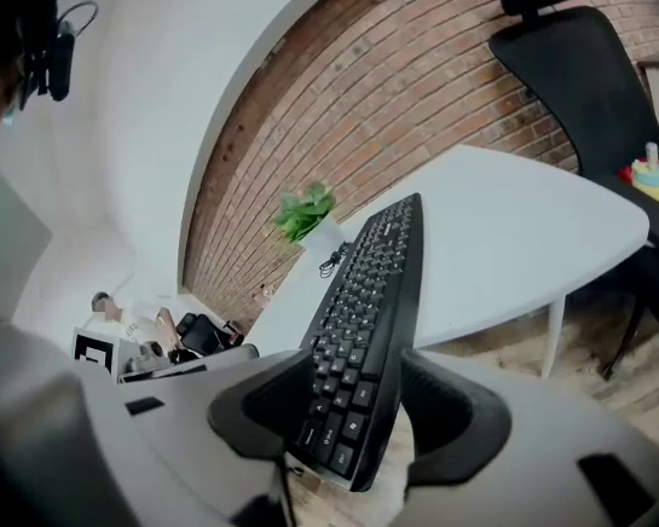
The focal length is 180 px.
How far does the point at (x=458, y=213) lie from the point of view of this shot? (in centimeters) Approximately 21.2 centimeters
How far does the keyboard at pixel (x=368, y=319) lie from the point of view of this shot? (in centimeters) Approximately 17.1 centimeters
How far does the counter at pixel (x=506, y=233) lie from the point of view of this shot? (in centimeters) Approximately 12.9 centimeters
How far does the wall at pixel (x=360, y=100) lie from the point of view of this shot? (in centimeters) Approximately 47.3 centimeters
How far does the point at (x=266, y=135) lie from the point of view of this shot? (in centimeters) Approximately 65.7 centimeters
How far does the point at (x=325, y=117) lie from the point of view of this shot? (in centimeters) Approximately 54.5 centimeters
